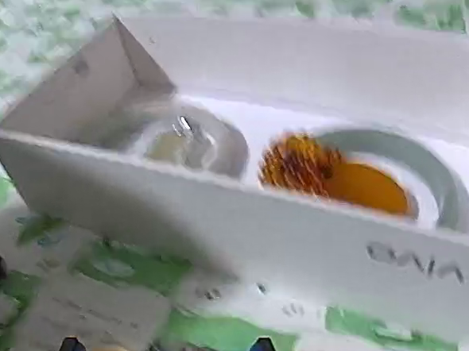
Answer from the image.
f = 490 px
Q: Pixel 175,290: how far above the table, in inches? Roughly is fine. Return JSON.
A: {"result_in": 0}
